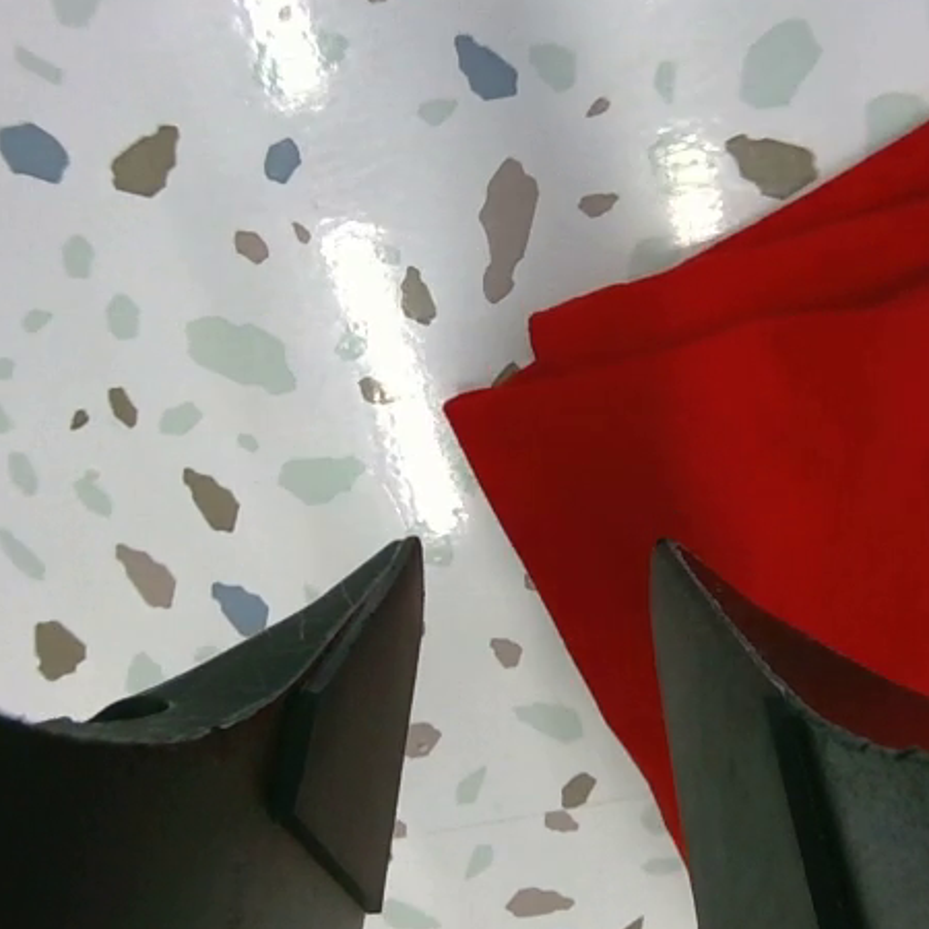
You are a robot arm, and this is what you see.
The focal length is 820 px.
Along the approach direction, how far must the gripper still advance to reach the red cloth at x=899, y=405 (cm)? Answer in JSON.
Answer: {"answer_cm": 4.2}
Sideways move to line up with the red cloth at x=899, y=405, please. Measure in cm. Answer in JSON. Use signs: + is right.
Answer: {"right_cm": 8.0}
